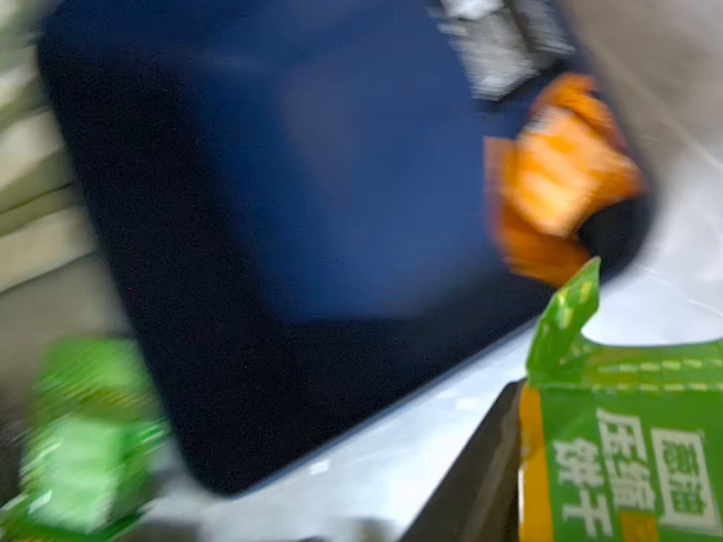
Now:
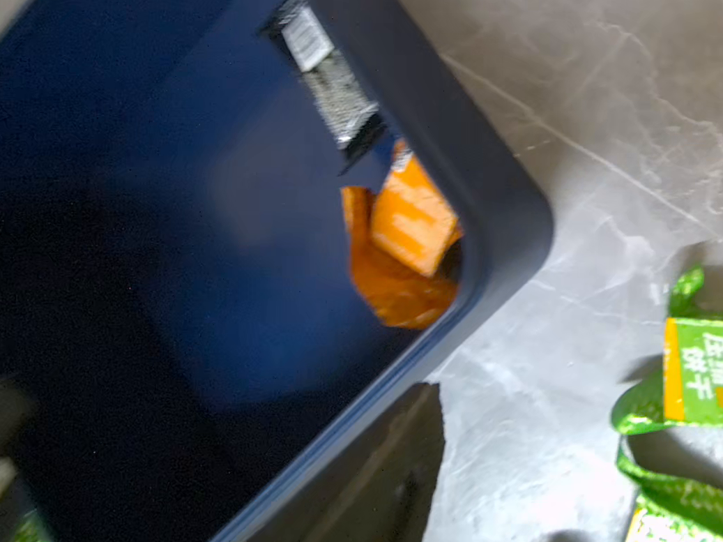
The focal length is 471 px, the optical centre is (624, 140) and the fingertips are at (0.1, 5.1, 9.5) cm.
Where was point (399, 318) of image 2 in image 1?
[528, 268]
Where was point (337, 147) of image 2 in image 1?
[472, 97]
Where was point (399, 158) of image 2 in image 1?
[535, 120]
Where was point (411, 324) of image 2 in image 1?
[540, 276]
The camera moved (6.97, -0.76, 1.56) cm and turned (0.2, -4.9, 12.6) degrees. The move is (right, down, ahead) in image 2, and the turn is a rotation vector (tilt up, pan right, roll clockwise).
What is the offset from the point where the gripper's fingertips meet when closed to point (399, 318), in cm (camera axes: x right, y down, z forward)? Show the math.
Same point in image 1: (528, 268)
Lens distortion: small
With the camera's turn undone = (528, 268) rotated by (-0.2, 4.9, -12.6) degrees = (599, 282)
Parallax in x = 599 - 399 = 200 px
Pixels from centre = 599 - 624 = -25 px
Depth = (focal length * move right - pixels from centre * move ahead) / parallax = (471 * 6.97 - (-25) * 1.56) / 200 = (3282.87 - (-39)) / 200 = 3321.87 / 200 = 16.6 cm
Right of the camera ~ -8.0 cm
Down from the camera ~ 5.9 cm
From the fingertips = (right, down, depth) - fingertips = (-8.0, 5.9, 16.6) - (0.1, 5.1, 9.5) = (-8.1, 0.8, 7.1) cm
Between the fingers? no
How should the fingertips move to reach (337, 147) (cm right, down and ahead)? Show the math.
Same point in image 1: (472, 97)
Lens distortion: small
With the camera's turn undone = (472, 97) rotated by (-0.2, 4.9, -12.6) degrees = (510, 129)
Parallax in x = 510 - 337 = 173 px
Pixels from centre = 510 - 624 = -114 px
Depth = (focal length * move right - pixels from centre * move ahead) / parallax = (471 * 6.97 - (-114) * 1.56) / 173 = (3282.87 - (-177.84)) / 173 = 3460.71 / 173 = 20.0 cm
Right of the camera = (x - centre x) * depth / focal length = (337 - 624) * 20.0 / 471 = -12.2 cm
Down from the camera = (y - centre y) * depth / focal length = (147 - 140) * 20.0 / 471 = 0.3 cm
From the fingertips = (right, down, depth) - fingertips = (-12.2, 0.3, 20.0) - (0.1, 5.1, 9.5) = (-12.3, -4.8, 10.5) cm
Between the fingers? no
